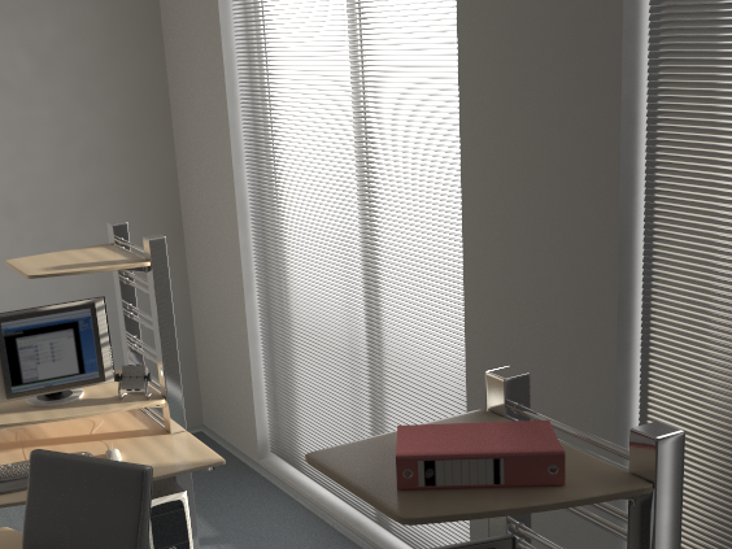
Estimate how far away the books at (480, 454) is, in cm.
234.5
